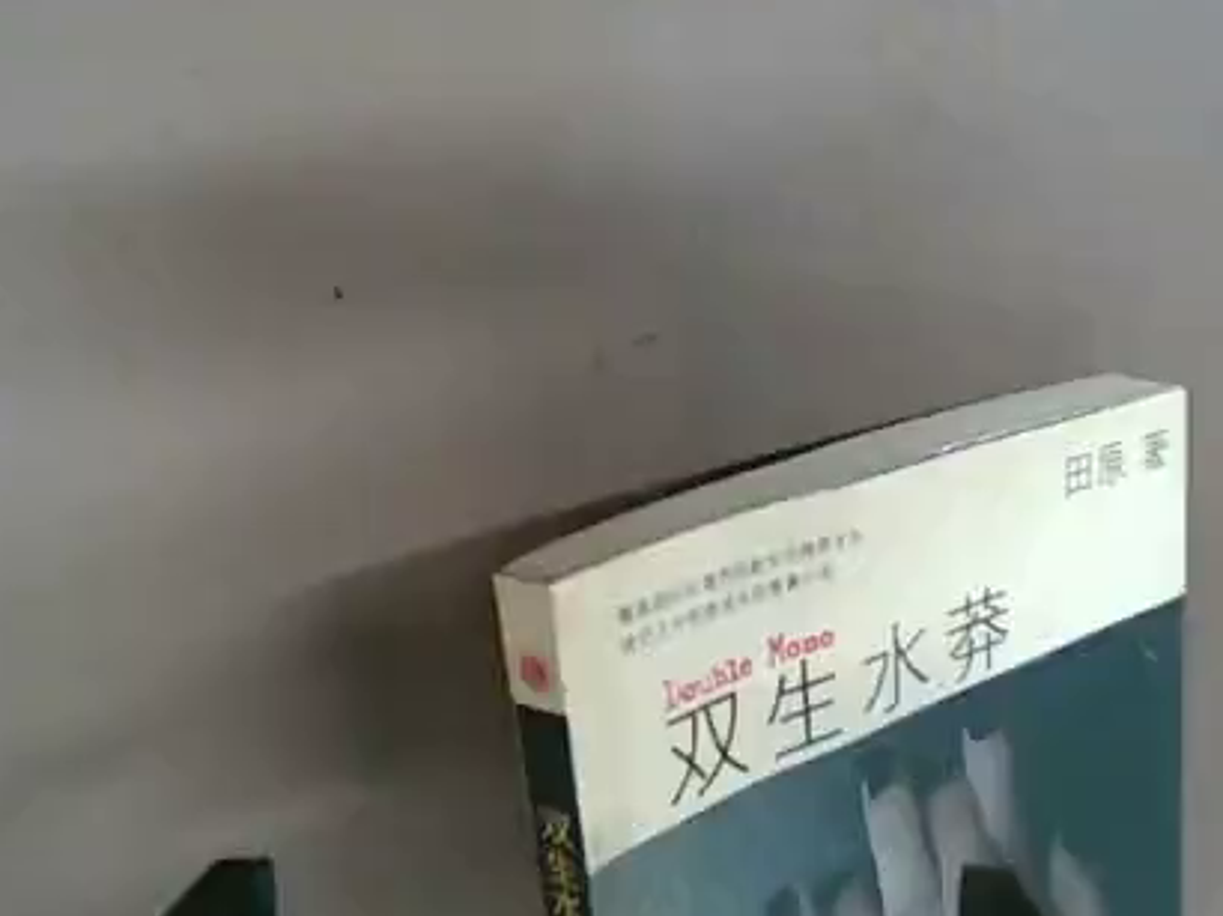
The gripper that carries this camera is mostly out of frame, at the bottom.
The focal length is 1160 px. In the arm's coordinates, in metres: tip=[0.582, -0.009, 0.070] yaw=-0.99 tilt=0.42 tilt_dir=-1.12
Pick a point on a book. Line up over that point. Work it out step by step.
Book: at (869, 666)
Where the gripper would land: (558, 795)
Error right in the image ~ 0.065 m
Error up in the image ~ 0.009 m
Image right, in the arm's axes = (cos(yaw), sin(yaw)) = (cos(-0.99), sin(-0.99)) = (0.549, -0.836)
Image up, in the arm's axes = (-sin(yaw), cos(yaw)) = (0.836, 0.549)
Move = error right * image right + error up * image up = 0.065 * (0.549, -0.836) + 0.009 * (0.836, 0.549) = (0.043, -0.049) m
Goal = tip + move = (0.582, -0.009) + (0.043, -0.049) = (0.625, -0.058) m
Distance to move = sqrt(0.043**2 + (-0.049)**2) = 0.065 m
Lined up to begin with (within 0.02 m)? 0.065 >= 0.02, so no
